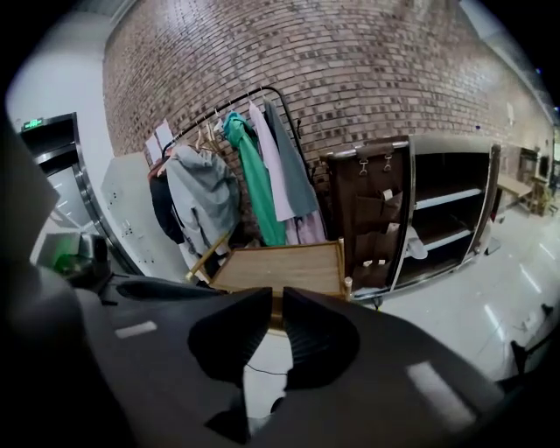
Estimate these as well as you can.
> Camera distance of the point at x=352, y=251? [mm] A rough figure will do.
636mm
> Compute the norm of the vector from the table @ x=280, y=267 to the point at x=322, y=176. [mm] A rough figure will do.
724mm
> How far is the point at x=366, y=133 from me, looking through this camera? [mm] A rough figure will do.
728mm
